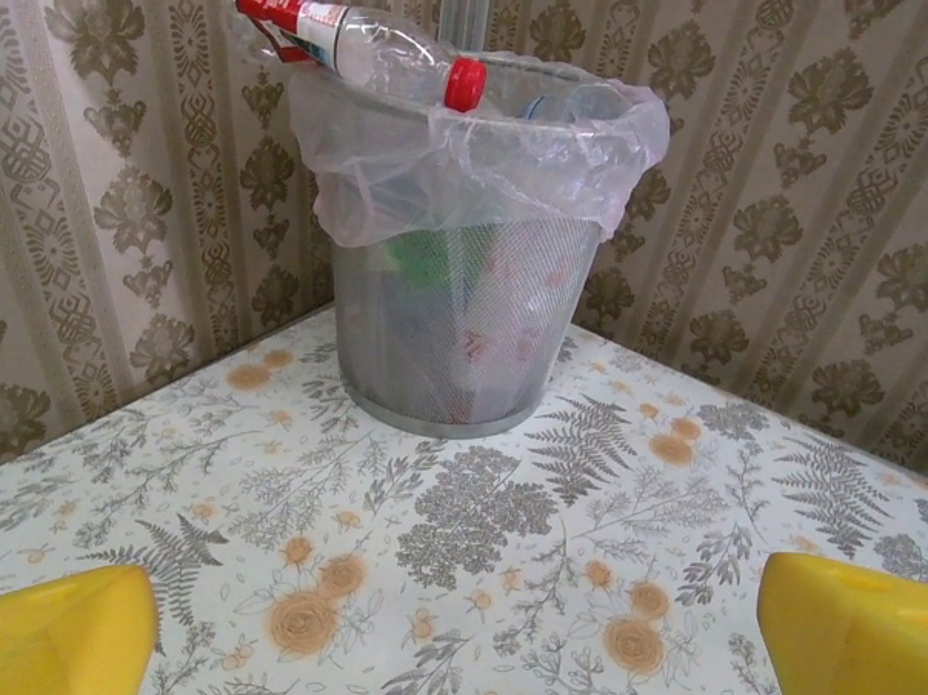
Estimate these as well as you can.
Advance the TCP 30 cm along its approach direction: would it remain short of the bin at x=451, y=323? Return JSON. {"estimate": true}
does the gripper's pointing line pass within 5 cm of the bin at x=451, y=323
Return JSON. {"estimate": false}
